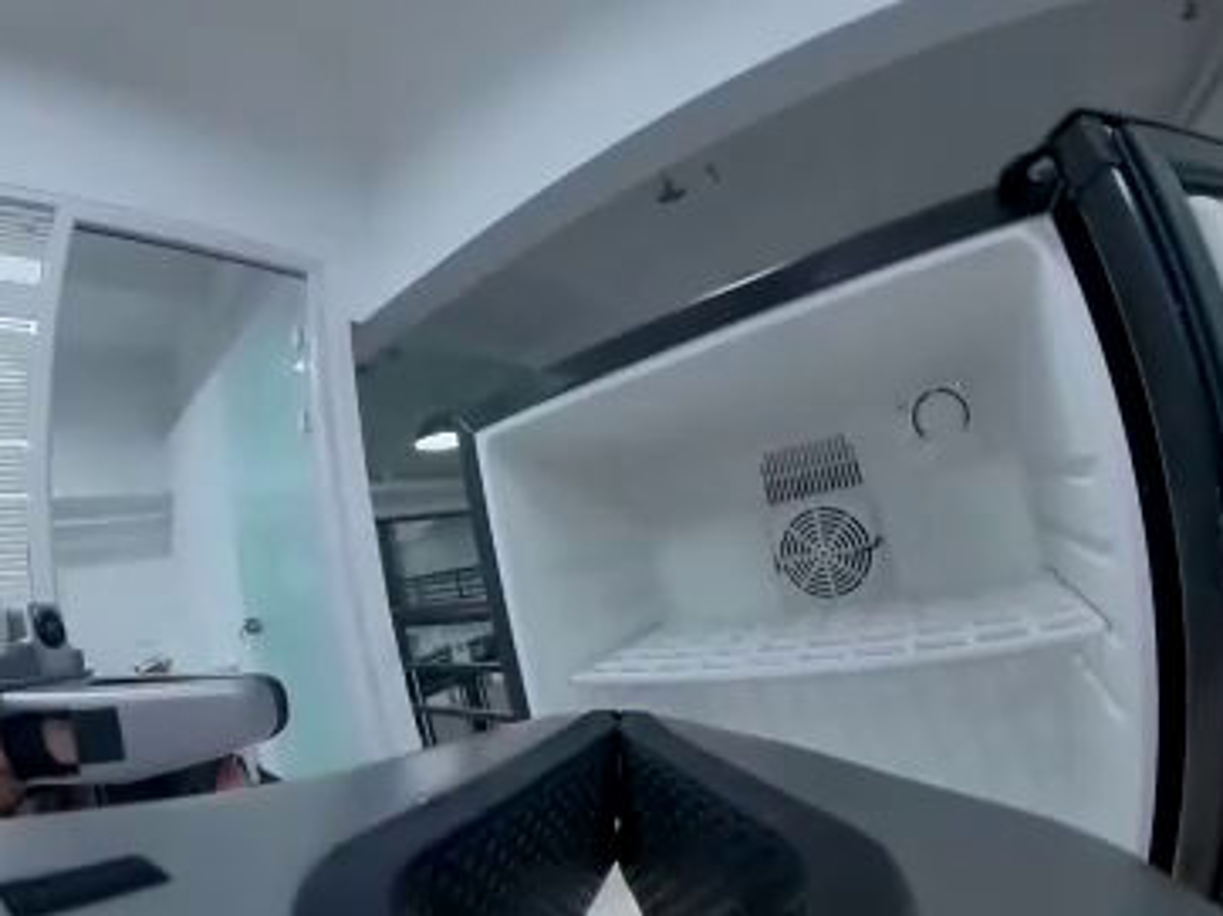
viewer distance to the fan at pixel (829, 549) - 43.1 cm
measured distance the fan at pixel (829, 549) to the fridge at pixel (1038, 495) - 17.7 cm
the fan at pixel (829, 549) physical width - 8.1 cm
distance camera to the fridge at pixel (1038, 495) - 30.7 cm
